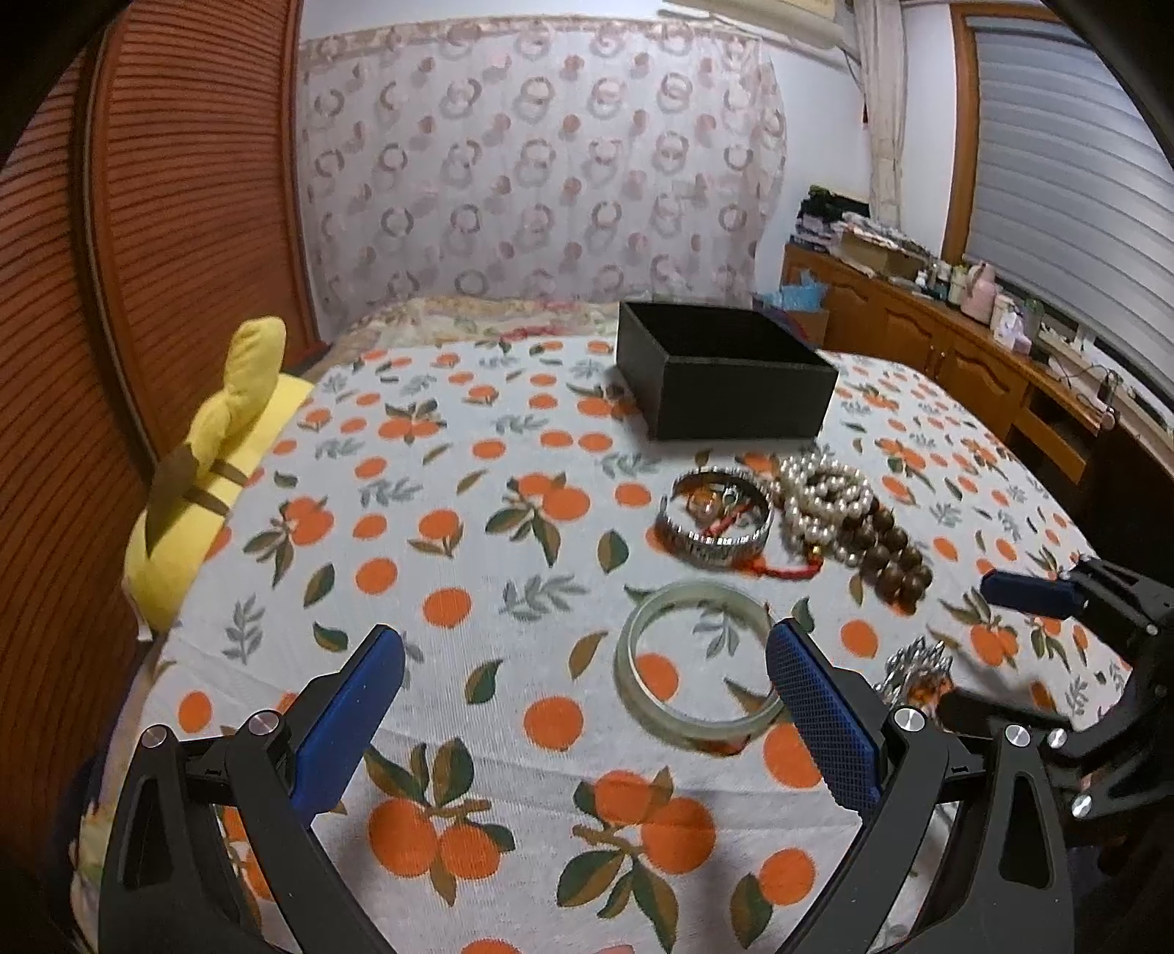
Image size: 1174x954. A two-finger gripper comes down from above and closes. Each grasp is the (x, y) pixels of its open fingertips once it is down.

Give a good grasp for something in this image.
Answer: [[624, 591], [679, 632]]

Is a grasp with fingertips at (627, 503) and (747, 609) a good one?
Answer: No

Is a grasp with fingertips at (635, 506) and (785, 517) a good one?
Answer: No

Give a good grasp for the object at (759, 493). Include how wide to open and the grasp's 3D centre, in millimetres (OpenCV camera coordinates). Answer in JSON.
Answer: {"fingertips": [[670, 470], [776, 563]], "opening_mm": 82, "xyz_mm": [69, 7, 228]}

